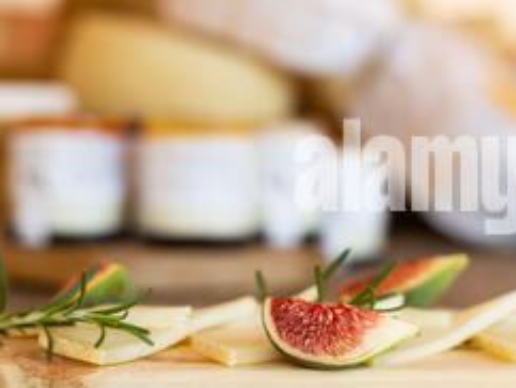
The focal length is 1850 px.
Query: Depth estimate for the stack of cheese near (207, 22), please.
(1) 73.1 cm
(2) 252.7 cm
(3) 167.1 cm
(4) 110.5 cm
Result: 4
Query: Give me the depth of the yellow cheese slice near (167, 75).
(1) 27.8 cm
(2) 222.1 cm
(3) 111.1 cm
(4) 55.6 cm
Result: 3
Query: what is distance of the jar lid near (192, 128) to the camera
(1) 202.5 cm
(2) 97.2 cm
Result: 2
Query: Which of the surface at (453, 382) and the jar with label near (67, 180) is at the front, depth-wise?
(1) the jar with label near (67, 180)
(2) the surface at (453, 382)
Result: 2
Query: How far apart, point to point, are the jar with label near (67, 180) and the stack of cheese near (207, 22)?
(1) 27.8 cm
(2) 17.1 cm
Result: 2
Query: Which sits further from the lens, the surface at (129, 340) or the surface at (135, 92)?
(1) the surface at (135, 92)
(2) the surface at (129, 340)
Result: 1
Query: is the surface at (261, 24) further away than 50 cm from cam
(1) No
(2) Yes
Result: 2
